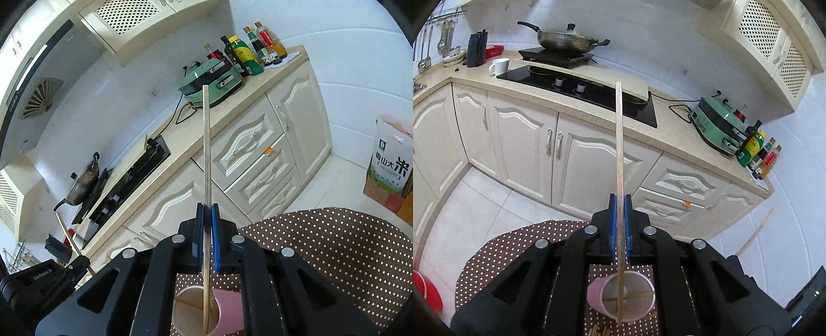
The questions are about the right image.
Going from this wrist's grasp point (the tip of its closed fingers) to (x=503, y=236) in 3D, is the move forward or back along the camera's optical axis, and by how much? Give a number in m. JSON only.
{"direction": "forward", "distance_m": 0.096}

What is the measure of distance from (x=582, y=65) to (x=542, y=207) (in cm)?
91.3

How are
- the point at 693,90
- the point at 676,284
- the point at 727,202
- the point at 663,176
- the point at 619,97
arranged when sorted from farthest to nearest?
the point at 693,90
the point at 727,202
the point at 663,176
the point at 619,97
the point at 676,284

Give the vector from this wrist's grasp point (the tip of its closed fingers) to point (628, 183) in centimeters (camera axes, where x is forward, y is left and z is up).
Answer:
(57.3, -4.0, -7.2)

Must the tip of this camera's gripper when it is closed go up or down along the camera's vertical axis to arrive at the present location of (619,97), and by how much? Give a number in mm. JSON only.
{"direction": "up", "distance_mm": 90}

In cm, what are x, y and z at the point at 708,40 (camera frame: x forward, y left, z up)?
(67.1, -55.1, 74.5)

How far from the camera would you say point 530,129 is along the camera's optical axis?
0.58m

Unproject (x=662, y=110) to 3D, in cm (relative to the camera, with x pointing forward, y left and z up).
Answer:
(78.6, -22.0, 25.8)

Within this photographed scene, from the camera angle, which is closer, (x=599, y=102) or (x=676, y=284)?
(x=676, y=284)

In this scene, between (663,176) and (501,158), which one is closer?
(663,176)

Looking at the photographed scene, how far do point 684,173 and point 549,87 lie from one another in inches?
25.93

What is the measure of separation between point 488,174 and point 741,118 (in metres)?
1.85

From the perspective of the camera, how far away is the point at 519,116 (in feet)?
1.79

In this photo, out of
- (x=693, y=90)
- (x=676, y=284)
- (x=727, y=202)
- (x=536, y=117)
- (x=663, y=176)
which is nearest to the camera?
(x=676, y=284)

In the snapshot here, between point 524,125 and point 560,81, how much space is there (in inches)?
9.21

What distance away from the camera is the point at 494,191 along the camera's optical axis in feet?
2.86

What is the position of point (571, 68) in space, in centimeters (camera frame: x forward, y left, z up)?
(56.2, 20.3, 37.7)

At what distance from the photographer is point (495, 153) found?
0.71 meters

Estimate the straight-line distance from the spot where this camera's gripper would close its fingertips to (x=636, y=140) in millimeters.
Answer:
438

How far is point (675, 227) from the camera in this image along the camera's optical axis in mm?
928

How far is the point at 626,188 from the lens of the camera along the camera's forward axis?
2.392ft

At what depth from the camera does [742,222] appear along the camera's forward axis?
0.79 meters

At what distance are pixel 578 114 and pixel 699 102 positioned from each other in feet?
2.26

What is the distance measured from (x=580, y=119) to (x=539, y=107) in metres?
0.17

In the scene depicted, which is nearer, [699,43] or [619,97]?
[619,97]

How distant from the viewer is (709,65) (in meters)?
0.78

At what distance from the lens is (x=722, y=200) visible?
71.4 cm
